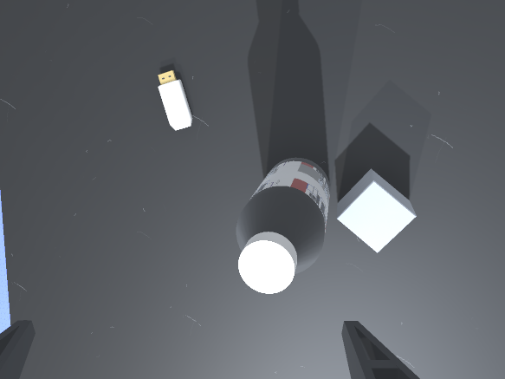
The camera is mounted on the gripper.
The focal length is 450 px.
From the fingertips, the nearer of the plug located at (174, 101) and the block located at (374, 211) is the block.
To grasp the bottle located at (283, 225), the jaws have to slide right.
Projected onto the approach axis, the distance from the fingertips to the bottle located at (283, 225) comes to 12.2cm.
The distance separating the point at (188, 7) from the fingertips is 31.0cm.
